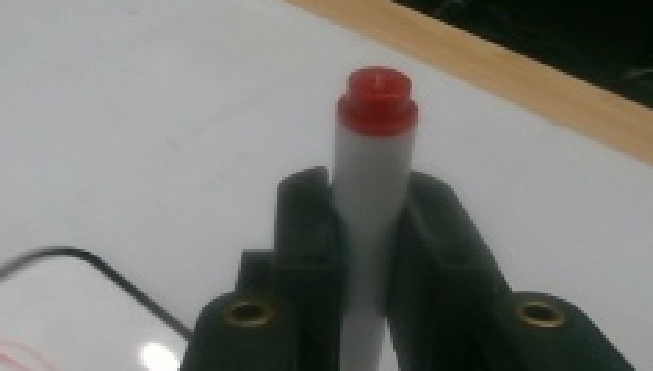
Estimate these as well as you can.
Q1. Between pixel (131, 253) and the red marker at (366, 233), what's closest to the camera?
A1. the red marker at (366, 233)

Q2. What's the depth of pixel (286, 173) in this frame? Round it.
A2. 25 centimetres

Q3. How far would I have to move to get from the red marker at (366, 233) to pixel (258, 364) in a straight line? Round it.
A3. 3 centimetres

Q4. What's the range from the camera to pixel (67, 78)? Round it.
A4. 29 centimetres

Q5. More than 50 centimetres between the camera and pixel (424, 114)?
A5. no

Q6. Distance of pixel (73, 272) from the lens? Round it.
A6. 20 centimetres

Q7. what depth is pixel (67, 131) at
Round it.
A7. 26 centimetres

Q8. quick q: pixel (258, 364) under 4 centimetres from the cam?
A8. no

